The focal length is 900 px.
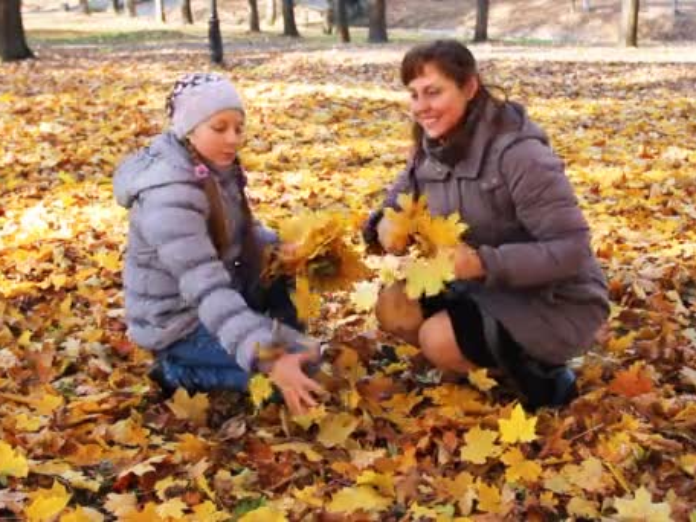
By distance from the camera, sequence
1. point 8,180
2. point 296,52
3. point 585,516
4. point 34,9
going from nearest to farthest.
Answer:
point 585,516
point 8,180
point 296,52
point 34,9

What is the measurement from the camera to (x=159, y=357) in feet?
10.9

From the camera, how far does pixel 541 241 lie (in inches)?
113

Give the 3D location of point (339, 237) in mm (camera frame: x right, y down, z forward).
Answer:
(-29, -81, 3106)

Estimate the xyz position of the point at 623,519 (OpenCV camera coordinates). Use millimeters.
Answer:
(743, 698, 2430)

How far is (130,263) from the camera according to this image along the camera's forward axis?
3201 mm

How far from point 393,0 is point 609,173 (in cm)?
4478

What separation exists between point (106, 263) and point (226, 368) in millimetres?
1945

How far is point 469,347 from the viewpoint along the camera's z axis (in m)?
3.07

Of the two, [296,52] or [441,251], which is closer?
[441,251]

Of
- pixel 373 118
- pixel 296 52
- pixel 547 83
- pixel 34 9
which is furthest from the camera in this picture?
pixel 34 9

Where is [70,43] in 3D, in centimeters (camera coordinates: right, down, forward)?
(-682, -535, 2232)

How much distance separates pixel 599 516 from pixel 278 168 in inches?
204

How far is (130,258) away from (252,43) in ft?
65.1

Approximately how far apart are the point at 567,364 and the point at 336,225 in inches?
39.2

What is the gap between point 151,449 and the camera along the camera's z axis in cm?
291

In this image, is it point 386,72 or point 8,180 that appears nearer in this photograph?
point 8,180

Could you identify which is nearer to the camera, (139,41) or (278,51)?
(278,51)

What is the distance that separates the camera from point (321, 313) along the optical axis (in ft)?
13.7

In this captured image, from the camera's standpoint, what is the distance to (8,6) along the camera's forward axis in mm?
15725

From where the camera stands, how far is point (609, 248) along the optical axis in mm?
4818

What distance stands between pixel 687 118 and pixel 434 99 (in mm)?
7326

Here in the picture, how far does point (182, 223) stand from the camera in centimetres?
289
